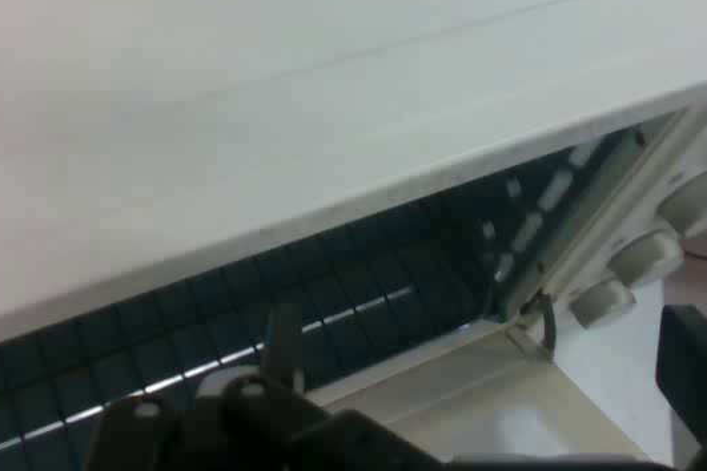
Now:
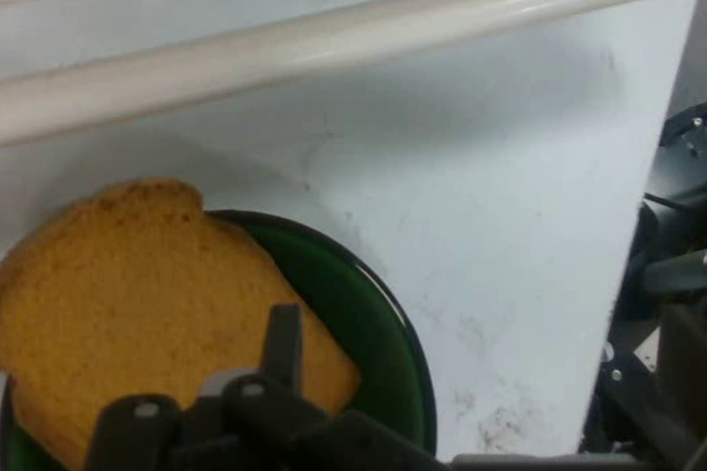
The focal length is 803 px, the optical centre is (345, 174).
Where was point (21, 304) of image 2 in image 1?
out of view
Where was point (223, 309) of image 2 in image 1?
out of view
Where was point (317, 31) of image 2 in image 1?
out of view
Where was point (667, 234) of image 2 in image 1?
out of view
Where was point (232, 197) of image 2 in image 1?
out of view
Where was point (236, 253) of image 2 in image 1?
out of view
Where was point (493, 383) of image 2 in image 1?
out of view
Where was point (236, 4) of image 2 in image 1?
out of view
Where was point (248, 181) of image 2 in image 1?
out of view
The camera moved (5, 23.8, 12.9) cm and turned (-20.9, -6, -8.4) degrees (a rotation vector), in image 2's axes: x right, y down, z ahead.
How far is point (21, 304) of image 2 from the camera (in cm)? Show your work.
Same point in image 1: out of view, so can't triangulate
Depth ≈ 26.7 cm
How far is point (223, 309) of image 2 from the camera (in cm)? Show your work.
Same point in image 1: out of view, so can't triangulate
Depth ≈ 28.3 cm
